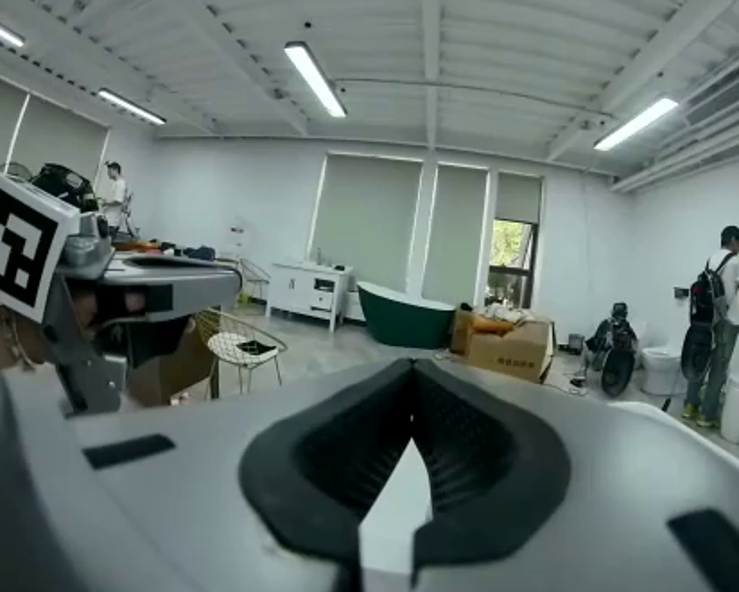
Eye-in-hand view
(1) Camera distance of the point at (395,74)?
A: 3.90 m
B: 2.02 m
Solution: B
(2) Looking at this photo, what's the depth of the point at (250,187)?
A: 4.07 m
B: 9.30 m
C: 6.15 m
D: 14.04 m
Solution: A
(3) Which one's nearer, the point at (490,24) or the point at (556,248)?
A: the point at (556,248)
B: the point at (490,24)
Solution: B
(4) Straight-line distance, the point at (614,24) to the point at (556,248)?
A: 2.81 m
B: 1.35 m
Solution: A
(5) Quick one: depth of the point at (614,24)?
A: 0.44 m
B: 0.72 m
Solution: B
